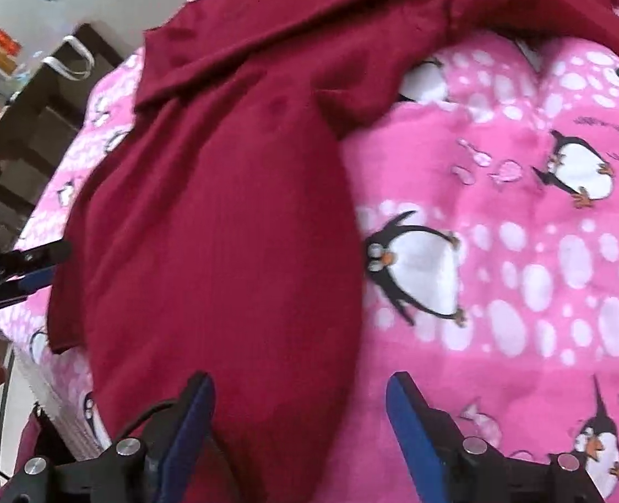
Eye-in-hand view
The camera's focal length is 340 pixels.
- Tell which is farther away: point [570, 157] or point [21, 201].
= point [21, 201]
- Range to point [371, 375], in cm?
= 12.8
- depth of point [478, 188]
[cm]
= 15.6
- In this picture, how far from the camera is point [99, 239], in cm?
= 23.9
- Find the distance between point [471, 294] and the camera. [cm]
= 13.3
